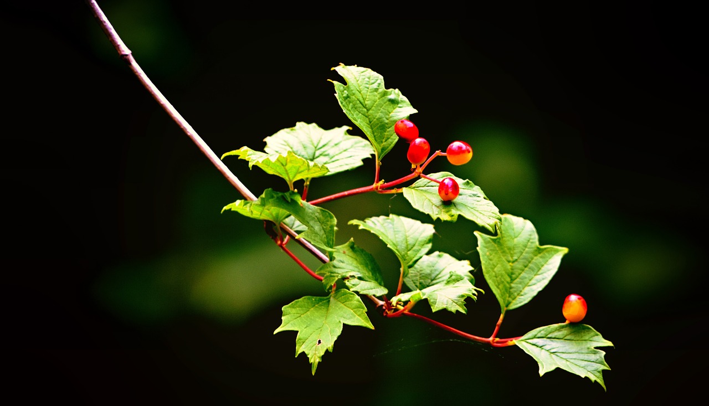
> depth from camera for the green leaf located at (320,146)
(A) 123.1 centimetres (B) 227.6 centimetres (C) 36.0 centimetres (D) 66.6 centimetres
(C)
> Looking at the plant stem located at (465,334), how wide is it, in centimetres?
0.2 centimetres.
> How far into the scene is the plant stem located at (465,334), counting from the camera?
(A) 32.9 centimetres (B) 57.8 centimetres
(A)
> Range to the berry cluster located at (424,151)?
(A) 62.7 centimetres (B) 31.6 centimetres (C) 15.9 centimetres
(B)
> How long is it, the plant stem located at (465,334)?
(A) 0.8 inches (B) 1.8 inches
(B)
